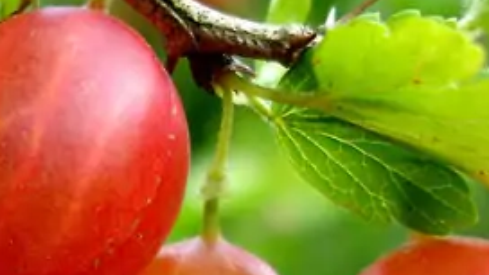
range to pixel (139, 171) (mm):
134
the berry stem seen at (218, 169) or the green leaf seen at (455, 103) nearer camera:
green leaf
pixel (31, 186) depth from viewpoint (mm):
131
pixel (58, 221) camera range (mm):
132
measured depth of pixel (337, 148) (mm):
148
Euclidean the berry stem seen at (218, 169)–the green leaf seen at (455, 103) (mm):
25
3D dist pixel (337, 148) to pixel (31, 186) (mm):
26
